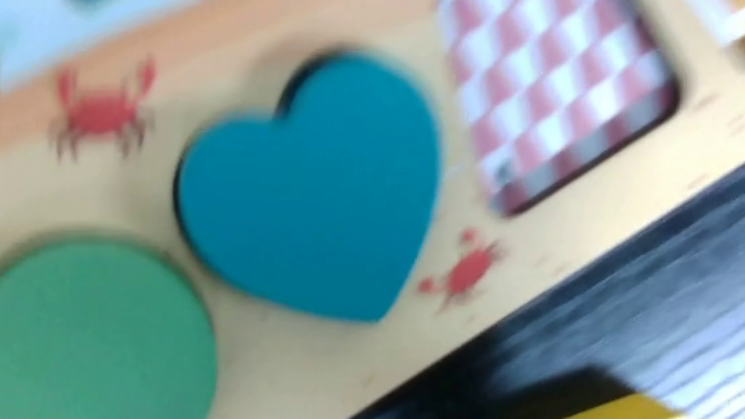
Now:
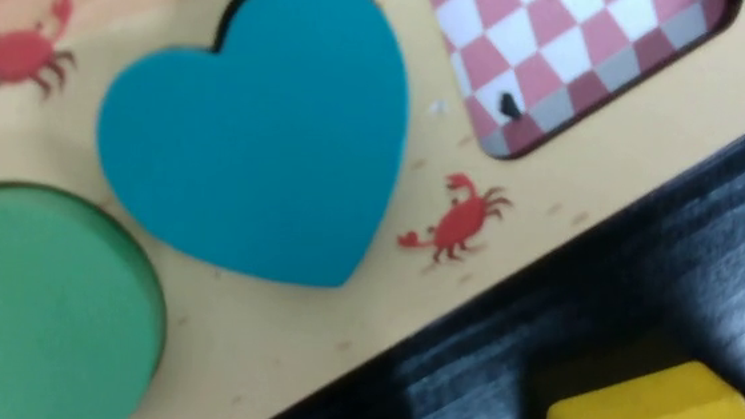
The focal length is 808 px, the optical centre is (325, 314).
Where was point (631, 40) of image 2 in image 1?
[601, 122]
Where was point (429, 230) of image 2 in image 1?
[443, 277]
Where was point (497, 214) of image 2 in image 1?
[496, 264]
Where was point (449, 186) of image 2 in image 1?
[461, 239]
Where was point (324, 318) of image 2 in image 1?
[356, 352]
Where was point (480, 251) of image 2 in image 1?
[482, 295]
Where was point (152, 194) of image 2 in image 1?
[226, 239]
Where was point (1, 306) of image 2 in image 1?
[80, 341]
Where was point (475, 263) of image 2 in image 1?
[478, 305]
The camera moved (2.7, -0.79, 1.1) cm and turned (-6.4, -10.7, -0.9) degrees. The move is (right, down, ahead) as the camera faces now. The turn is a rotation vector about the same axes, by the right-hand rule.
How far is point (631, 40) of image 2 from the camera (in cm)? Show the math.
Same point in image 1: (601, 122)
Lens distortion: small
With the camera's turn undone = (601, 122) rotated by (6.4, 10.7, 0.9) degrees = (802, 7)
Disparity in x = 802 - 631 = 171 px
Pixels from centre = 802 - 325 = 477 px
Depth = (focal length · move right - pixels from centre · move ahead) / disparity = (808 · 2.7 - 477 · 1.1) / 171 = (2181.6 - 524.7) / 171 = 1656.9 / 171 = 9.7 cm
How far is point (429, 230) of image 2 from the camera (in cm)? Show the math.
Same point in image 1: (443, 277)
Lens distortion: small
With the camera's turn undone = (443, 277) rotated by (6.4, 10.7, 0.9) degrees = (607, 185)
Disparity in x = 607 - 429 = 178 px
Pixels from centre = 607 - 325 = 282 px
Depth = (focal length · move right - pixels from centre · move ahead) / disparity = (808 · 2.7 - 282 · 1.1) / 178 = (2181.6 - 310.2) / 178 = 1871.4 / 178 = 10.5 cm
